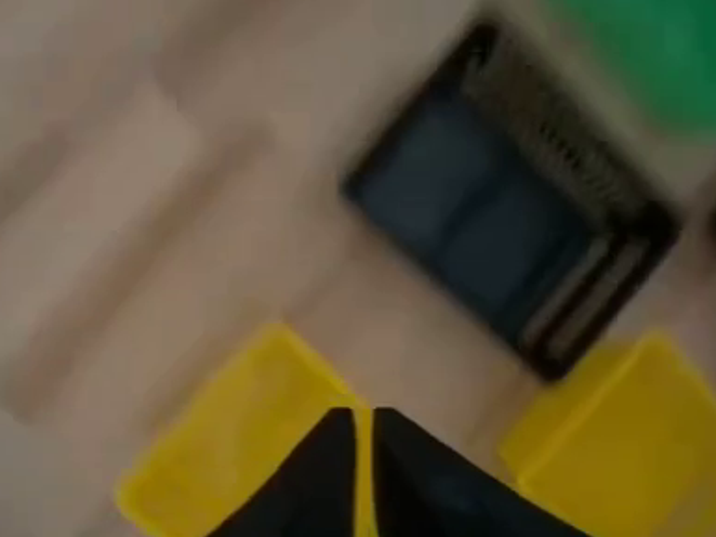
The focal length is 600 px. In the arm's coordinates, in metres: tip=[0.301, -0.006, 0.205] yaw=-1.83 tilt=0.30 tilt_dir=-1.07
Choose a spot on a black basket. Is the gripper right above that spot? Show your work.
Black basket: pixel (512, 194)
Spot straight below the gripper: (246, 312)
Gap right in the picture ≈ 0.148 m
Gap up in the picture ≈ 0.063 m
Picture right, in the arm's axes = (cos(yaw), sin(yaw)) = (cos(-1.83), sin(-1.83)) = (-0.256, -0.967)
Picture up, in the arm's axes = (-sin(yaw), cos(yaw)) = (0.967, -0.256)
Move = gap right × picture right + gap up × picture up = 0.148 × (-0.256, -0.967) + 0.063 × (0.967, -0.256) = (0.023, -0.159) m
Target = tip + move = (0.301, -0.006) + (0.023, -0.159) = (0.324, -0.165) m
Length of the move = √(0.023² + (-0.159)²) = 0.161 m
Lined up (within 0.02 m)? 0.161 ≥ 0.02, so no
